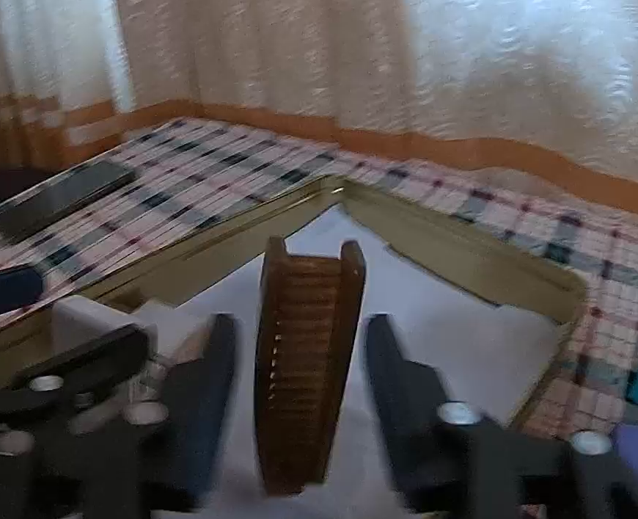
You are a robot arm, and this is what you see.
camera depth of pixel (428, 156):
16.8 inches
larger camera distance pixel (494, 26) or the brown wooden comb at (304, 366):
pixel (494, 26)
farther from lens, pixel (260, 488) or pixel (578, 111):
pixel (578, 111)
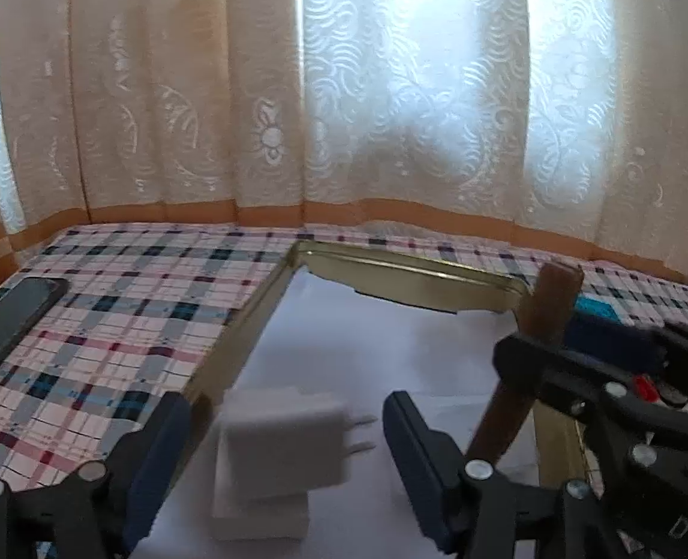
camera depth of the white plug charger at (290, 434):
4.0 inches
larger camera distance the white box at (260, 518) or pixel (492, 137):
pixel (492, 137)
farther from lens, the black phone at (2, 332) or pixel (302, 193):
pixel (302, 193)
